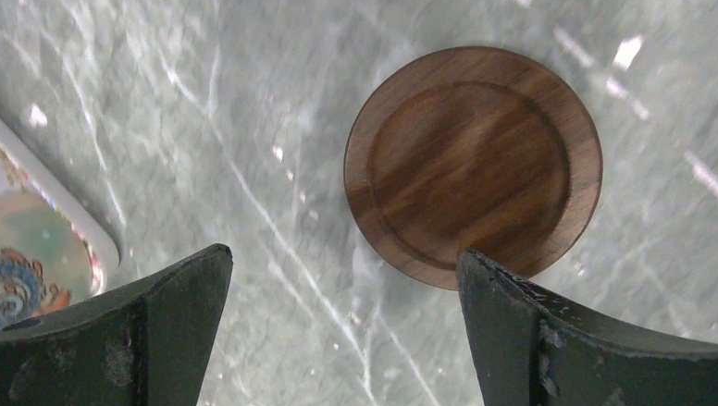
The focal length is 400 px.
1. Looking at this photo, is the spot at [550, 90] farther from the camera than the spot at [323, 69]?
No
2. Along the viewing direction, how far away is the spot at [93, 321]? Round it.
I'd estimate 8 cm.
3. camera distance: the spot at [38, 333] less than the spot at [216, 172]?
Yes
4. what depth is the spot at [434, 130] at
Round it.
Roughly 14 cm from the viewpoint.
